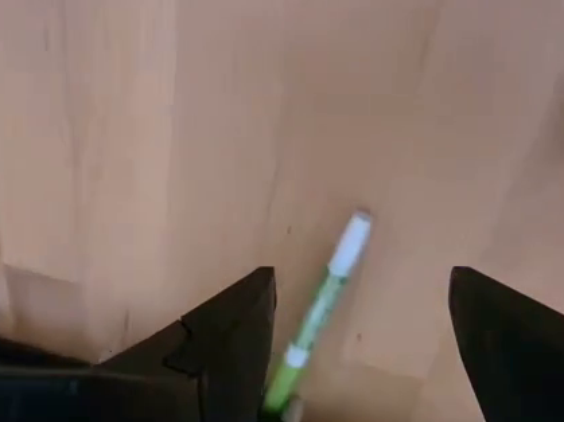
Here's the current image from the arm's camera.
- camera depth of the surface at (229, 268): 20.7 cm.
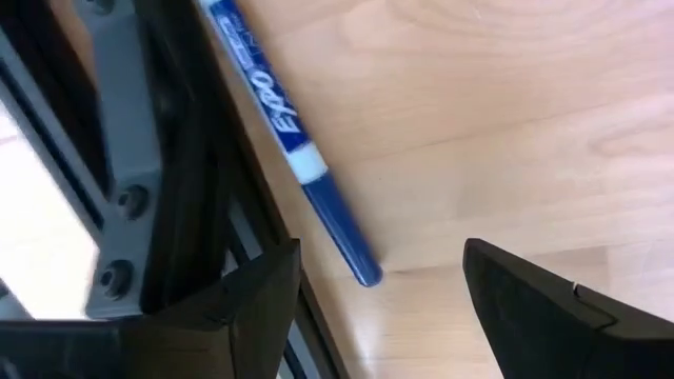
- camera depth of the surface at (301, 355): 13.7 cm.
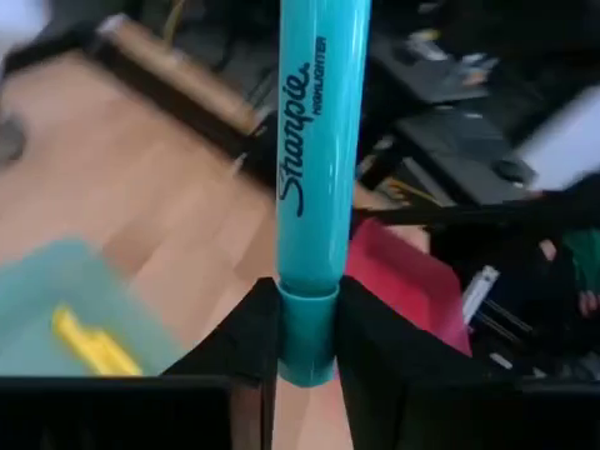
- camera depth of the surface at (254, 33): 310.3 cm.
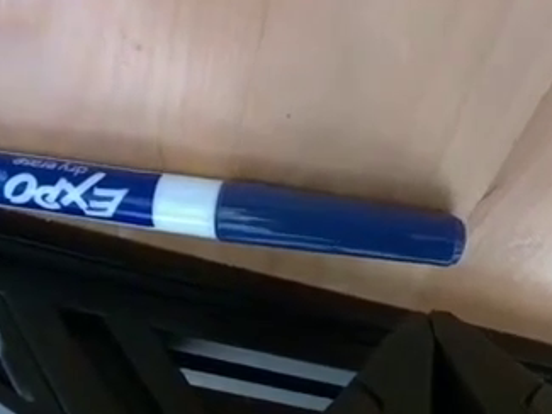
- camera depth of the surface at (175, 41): 8.9 cm.
